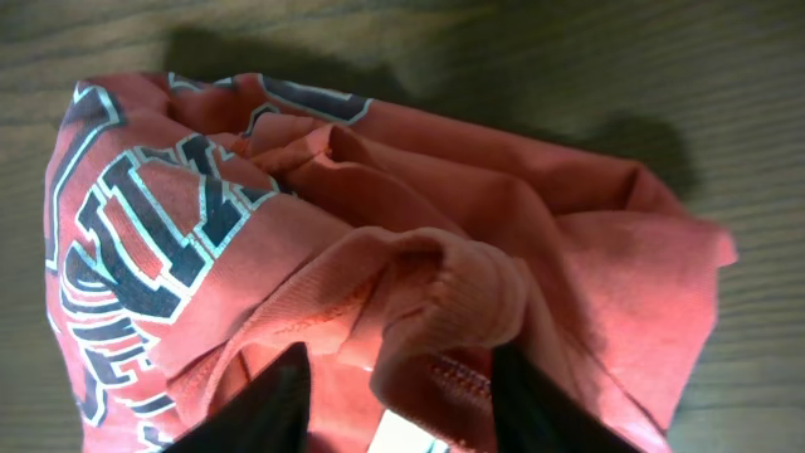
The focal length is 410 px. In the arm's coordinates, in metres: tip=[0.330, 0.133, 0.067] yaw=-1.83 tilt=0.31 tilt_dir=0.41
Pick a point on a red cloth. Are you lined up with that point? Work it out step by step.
Red cloth: at (278, 213)
Spot straight below the gripper: (436, 274)
Offset right in the image ≈ -0.034 m
Offset up in the image ≈ 0.035 m
Image right, in the arm's axes = (cos(yaw), sin(yaw)) = (cos(-1.83), sin(-1.83)) = (-0.256, -0.967)
Image up, in the arm's axes = (-sin(yaw), cos(yaw)) = (0.967, -0.256)
Move = offset right × image right + offset up × image up = -0.034 × (-0.256, -0.967) + 0.035 × (0.967, -0.256) = (0.043, 0.024) m
Target = tip + move = (0.330, 0.133) + (0.043, 0.024) = (0.373, 0.157) m
Distance to move = √(0.043² + 0.024²) = 0.049 m
Lined up (within 0.02 m)? 0.049 ≥ 0.02, so no
